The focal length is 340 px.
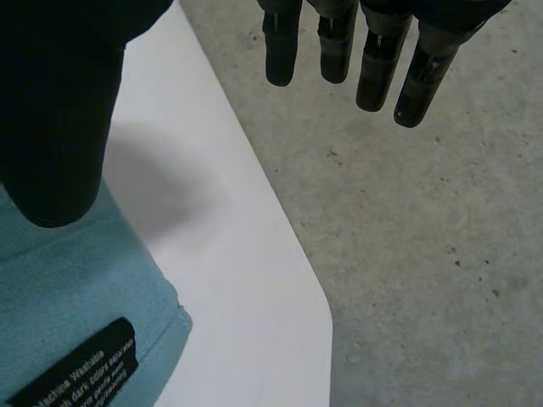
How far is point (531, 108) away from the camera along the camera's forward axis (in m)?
0.432

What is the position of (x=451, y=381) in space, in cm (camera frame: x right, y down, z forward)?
(30.8, 30.5, 55.7)

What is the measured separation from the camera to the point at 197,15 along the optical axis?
48.6cm

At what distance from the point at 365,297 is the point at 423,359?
14.9 centimetres

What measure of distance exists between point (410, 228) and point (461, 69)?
22.9 cm

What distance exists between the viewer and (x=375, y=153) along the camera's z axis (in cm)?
48.7

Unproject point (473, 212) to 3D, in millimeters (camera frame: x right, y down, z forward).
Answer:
(297, 17, 480)

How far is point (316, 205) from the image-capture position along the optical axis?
52.5 cm

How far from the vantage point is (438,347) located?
545 millimetres

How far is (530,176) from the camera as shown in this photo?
1.486 feet

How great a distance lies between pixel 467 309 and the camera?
0.519 m

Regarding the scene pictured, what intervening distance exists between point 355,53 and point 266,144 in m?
0.179

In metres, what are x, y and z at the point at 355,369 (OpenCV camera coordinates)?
(0.153, 0.298, 0.587)

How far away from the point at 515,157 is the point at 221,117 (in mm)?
408

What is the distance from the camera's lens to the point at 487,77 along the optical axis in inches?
17.06

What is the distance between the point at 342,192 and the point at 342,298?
0.182 meters

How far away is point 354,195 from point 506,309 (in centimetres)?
29.3

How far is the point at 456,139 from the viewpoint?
0.460 meters
